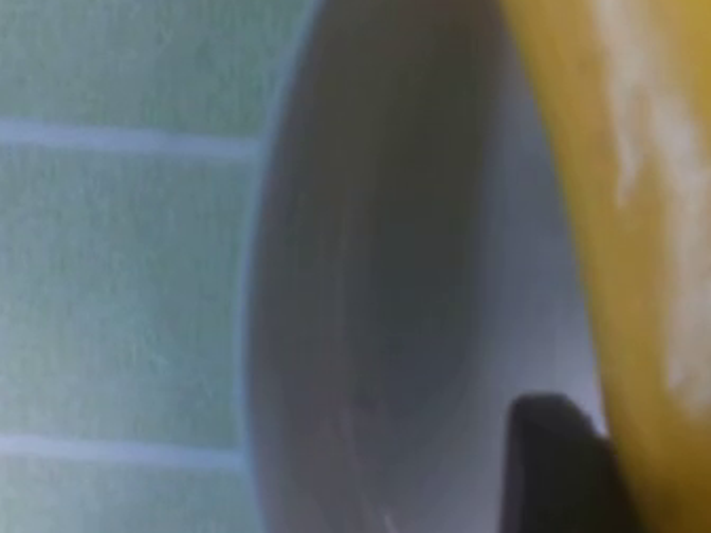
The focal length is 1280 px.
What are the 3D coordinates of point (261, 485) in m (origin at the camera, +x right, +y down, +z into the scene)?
(-0.012, 0.028, 0.163)

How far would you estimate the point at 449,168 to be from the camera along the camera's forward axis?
0.153m

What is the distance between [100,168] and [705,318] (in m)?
0.083

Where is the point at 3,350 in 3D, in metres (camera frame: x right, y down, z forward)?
(-0.044, 0.010, 0.159)

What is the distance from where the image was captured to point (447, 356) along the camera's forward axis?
0.160 metres

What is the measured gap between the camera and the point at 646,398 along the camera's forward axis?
0.096 m

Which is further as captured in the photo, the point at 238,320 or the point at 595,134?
the point at 238,320

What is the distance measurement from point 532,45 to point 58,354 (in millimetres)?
81

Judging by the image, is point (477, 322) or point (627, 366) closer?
point (627, 366)

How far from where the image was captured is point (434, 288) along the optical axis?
0.157 m

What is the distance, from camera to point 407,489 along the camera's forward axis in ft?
0.541

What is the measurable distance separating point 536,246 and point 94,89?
56 millimetres

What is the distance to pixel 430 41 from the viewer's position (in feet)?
0.486

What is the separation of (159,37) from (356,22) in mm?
23

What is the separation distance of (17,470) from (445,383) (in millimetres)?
56

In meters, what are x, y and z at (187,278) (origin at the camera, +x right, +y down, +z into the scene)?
(-0.021, 0.001, 0.157)

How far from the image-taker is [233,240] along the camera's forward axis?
0.509ft

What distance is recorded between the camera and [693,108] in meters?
0.091

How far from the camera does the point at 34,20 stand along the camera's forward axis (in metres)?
0.147

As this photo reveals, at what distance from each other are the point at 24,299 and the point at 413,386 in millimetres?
49

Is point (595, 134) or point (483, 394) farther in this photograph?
point (483, 394)
